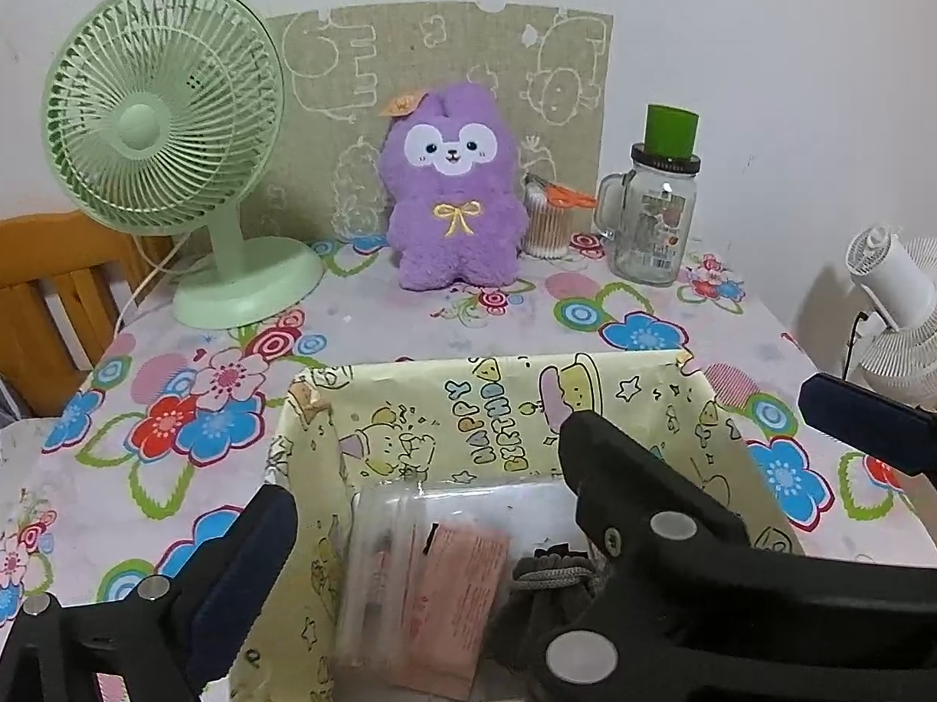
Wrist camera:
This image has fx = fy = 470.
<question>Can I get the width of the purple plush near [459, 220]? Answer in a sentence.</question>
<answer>The width of the purple plush near [459, 220] is 12.3 centimetres.</answer>
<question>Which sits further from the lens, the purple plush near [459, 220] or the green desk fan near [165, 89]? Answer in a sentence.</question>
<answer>Looking at the green desk fan near [165, 89] and the purple plush near [459, 220], the one further back is the purple plush.</answer>
